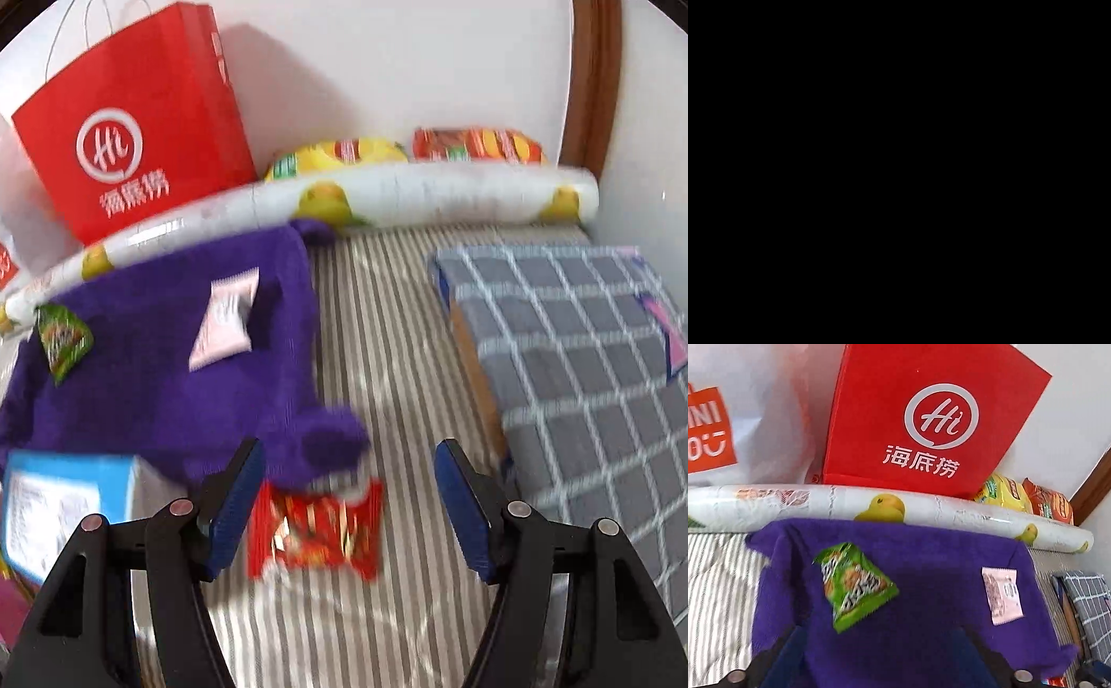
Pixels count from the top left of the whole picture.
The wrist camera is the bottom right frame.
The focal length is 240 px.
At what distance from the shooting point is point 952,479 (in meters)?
0.317

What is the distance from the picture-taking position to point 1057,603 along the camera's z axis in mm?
344

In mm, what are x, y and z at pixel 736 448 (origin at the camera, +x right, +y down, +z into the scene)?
(-152, -73, 189)

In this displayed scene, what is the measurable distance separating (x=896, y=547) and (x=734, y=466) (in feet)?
0.661

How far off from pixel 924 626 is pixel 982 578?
0.117 m

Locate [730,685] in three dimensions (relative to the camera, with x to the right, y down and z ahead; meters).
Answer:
(-0.056, 0.053, 0.050)

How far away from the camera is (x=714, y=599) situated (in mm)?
177

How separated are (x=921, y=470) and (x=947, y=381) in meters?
0.119

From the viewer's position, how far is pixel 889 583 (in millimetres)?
233

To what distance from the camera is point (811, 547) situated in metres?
0.240

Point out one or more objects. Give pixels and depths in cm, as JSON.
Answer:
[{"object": "purple towel", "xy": [903, 644], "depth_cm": 21.1}, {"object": "green snack packet", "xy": [854, 591], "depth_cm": 20.3}, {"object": "pale pink sachet", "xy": [1002, 595], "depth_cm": 27.8}]

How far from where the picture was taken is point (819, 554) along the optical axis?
0.779 ft

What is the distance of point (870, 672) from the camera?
18.1 centimetres

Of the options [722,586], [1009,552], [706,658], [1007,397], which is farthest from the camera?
[1009,552]

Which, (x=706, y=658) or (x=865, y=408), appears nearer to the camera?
(x=706, y=658)

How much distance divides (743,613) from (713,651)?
0.165ft

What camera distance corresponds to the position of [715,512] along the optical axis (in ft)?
0.644

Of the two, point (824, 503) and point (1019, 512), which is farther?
point (1019, 512)
